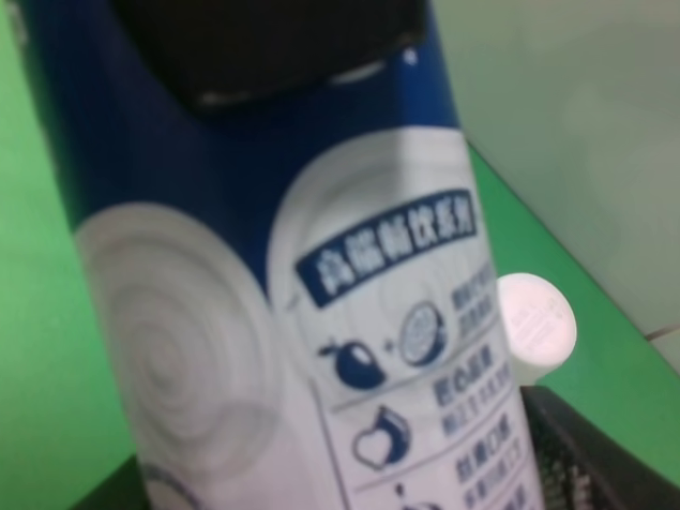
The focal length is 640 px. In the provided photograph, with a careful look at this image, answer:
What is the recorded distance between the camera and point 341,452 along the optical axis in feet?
0.223

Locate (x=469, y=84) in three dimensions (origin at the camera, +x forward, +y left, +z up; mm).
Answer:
(439, -87, 115)

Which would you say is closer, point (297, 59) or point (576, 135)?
point (297, 59)

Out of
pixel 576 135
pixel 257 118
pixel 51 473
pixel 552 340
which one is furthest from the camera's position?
pixel 576 135

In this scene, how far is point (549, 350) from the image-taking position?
0.230 metres

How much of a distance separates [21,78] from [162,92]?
37.6 cm

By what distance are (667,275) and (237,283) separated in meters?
0.405

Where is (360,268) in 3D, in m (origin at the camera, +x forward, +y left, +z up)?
(0.066, -0.002, -0.001)

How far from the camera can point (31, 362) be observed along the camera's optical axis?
1.038 ft

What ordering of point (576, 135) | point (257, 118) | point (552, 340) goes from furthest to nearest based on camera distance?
point (576, 135), point (552, 340), point (257, 118)

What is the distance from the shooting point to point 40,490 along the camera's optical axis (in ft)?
0.964

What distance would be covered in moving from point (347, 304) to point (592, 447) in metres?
0.051

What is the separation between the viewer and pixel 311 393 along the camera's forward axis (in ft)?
0.219

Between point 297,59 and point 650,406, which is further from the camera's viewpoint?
point 650,406

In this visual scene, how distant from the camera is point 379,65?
6.7cm

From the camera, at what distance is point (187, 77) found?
6.2 cm

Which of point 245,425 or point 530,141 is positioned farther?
point 530,141

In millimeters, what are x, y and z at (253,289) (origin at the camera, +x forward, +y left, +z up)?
(64, 9, -3)

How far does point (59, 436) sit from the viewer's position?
1.005ft

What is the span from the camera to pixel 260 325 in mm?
65

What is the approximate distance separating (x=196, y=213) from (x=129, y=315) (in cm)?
1.5

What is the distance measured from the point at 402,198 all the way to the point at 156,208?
25 mm

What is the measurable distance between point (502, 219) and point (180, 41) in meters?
0.413
